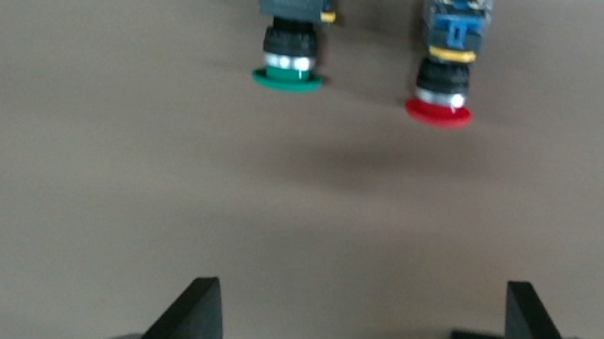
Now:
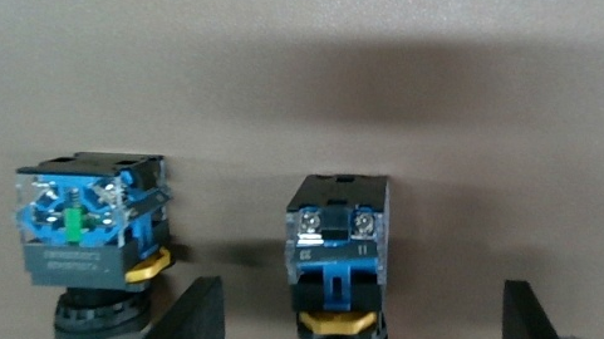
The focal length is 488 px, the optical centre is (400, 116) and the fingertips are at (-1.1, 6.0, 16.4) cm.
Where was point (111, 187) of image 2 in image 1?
out of view
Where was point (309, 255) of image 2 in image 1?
[445, 9]
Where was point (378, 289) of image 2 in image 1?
[480, 40]
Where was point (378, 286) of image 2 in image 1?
[480, 39]
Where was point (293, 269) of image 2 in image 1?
[433, 18]
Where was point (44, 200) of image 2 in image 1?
out of view
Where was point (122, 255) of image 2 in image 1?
[322, 1]
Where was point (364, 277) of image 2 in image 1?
[473, 32]
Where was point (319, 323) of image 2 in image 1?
[443, 52]
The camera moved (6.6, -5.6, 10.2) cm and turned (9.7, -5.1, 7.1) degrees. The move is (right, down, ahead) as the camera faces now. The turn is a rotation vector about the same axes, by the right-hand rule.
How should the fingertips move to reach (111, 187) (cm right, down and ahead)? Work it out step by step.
Match in image 1: out of view, so can't triangulate
Depth by eye ≈ 15.1 cm
Right of the camera = (x - centre x) × depth / focal length = (111 - 400) × 15.1 / 488 = -8.9 cm
Down from the camera = (y - centre y) × depth / focal length = (187 - 116) × 15.1 / 488 = 2.2 cm
Offset = (right, down, depth) - fingertips = (-8.9, 2.2, 15.1) - (-1.1, 6.0, 16.4) = (-7.8, -3.8, -1.3) cm
Would closing now pinch that exact spot? no
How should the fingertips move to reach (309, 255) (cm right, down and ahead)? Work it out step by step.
Match in image 1: (445, 9)
Lens distortion: small
Corrected for the turn = (445, 9) rotated by (-9.7, 5.1, -7.1) degrees = (479, 85)
Parallax in x = 479 - 309 = 170 px
Pixels from centre = 479 - 400 = 79 px
Depth = (focal length × move right - pixels from centre × move ahead) / parallax = (488 × 6.6 - 79 × 10.2) / 170 = (3220.8 - 805.8) / 170 = 2415 / 170 = 14.2 cm
Right of the camera = (x - centre x) × depth / focal length = (309 - 400) × 14.2 / 488 = -2.6 cm
Down from the camera = (y - centre y) × depth / focal length = (255 - 116) × 14.2 / 488 = 4.0 cm
Offset = (right, down, depth) - fingertips = (-2.6, 4.0, 14.2) - (-1.1, 6.0, 16.4) = (-1.5, -2.0, -2.2) cm
Would closing now pinch that exact spot? no
